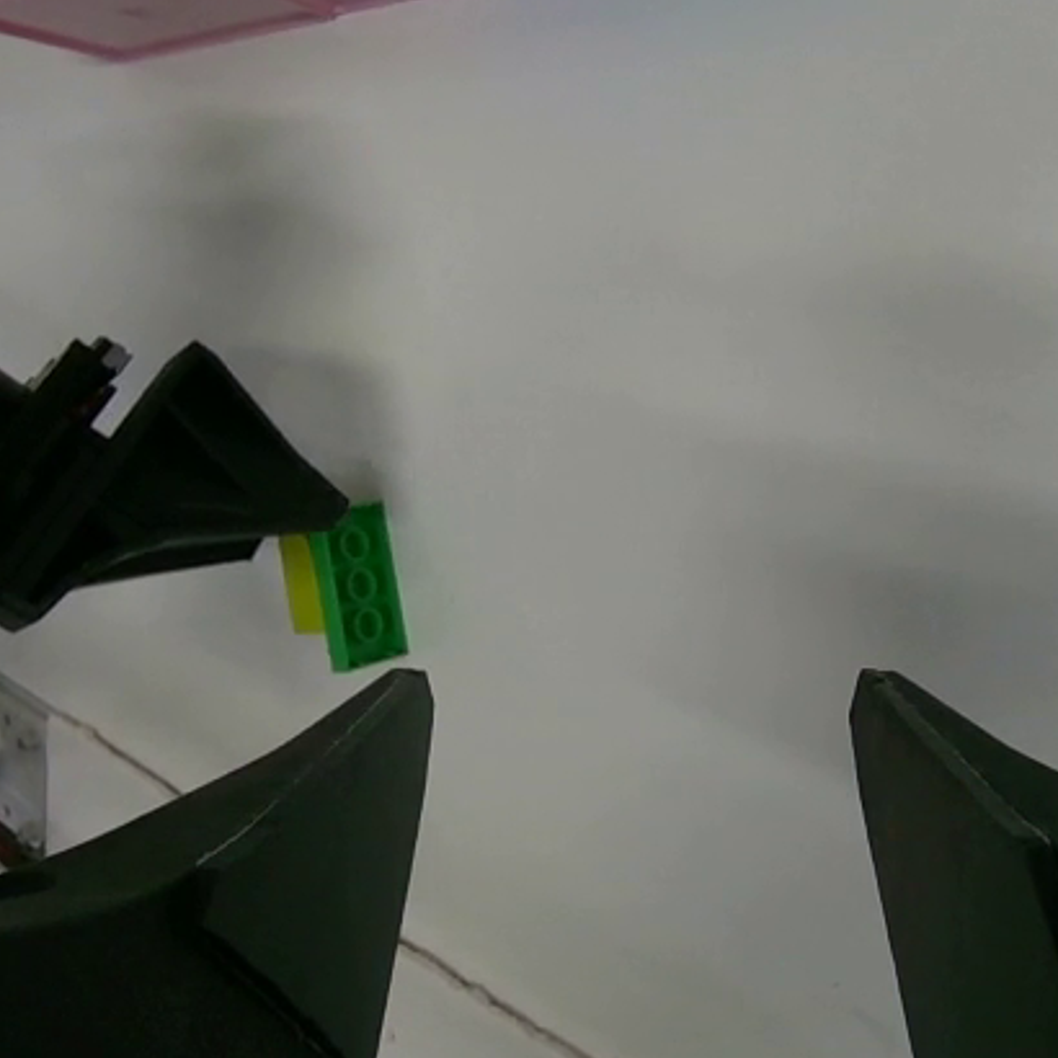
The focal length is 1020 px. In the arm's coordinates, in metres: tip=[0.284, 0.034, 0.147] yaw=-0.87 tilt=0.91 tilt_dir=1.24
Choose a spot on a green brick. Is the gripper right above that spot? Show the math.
Green brick: pixel (357, 550)
Spot straight below the gripper: (961, 568)
Error right in the picture ≈ -0.231 m
Error up in the picture ≈ -0.007 m
Picture right, in the arm's axes = (cos(yaw), sin(yaw)) = (cos(-0.87), sin(-0.87)) = (0.645, -0.764)
Picture up, in the arm's axes = (-sin(yaw), cos(yaw)) = (0.764, 0.645)
Move = error right × picture right + error up × picture up = -0.231 × (0.645, -0.764) + (-0.007) × (0.764, 0.645) = (-0.154, 0.172) m
Target = tip + move = (0.284, 0.034) + (-0.154, 0.172) = (0.130, 0.206) m
Length of the move = √((-0.154)² + 0.172²) = 0.231 m
Lined up (within 0.02 m)? 0.231 ≥ 0.02, so no
